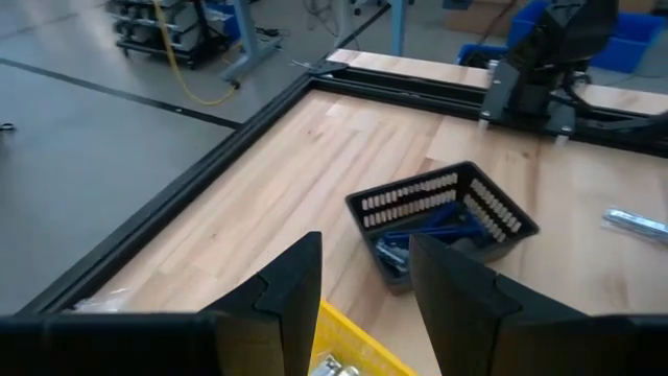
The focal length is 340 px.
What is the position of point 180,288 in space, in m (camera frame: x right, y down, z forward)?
(-0.163, 0.101, 0.349)

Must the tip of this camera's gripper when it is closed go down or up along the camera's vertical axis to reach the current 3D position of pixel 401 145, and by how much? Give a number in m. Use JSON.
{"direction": "up", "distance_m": 0.086}

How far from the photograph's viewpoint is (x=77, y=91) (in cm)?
262.1

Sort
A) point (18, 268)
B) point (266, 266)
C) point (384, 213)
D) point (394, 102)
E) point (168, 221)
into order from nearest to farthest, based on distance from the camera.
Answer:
point (266, 266) < point (384, 213) < point (168, 221) < point (394, 102) < point (18, 268)

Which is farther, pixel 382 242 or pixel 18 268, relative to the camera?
pixel 18 268

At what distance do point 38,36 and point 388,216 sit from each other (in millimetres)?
4799

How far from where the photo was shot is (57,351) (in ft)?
0.117

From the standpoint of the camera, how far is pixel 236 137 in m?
0.507

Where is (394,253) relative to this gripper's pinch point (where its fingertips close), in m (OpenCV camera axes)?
(0.048, 0.043, 0.232)

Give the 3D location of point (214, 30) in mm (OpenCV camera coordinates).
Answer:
(-1038, -1361, 2848)

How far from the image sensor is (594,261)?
1.116 ft

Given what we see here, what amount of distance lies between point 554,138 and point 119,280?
588mm

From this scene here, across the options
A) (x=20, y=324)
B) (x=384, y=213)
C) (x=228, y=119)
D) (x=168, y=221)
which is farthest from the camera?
(x=228, y=119)

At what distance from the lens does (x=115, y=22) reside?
289.8cm

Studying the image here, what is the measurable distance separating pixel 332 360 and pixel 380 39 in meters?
3.051

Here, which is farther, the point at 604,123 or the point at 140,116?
the point at 140,116

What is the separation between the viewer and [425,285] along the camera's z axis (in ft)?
0.297

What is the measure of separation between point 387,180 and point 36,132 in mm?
2752

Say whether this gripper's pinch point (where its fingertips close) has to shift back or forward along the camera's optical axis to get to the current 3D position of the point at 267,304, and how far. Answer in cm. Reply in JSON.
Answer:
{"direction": "back", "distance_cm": 4.7}

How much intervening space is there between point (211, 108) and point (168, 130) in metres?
0.323

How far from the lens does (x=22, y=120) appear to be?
2.332 m

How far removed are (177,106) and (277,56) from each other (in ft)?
3.126

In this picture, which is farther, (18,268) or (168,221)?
(18,268)

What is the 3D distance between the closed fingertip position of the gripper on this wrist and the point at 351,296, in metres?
0.237

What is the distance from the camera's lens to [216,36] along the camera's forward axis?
2881 millimetres

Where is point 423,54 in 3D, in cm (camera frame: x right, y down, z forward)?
(66.2, -104.6, 258.2)

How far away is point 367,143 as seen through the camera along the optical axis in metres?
0.505
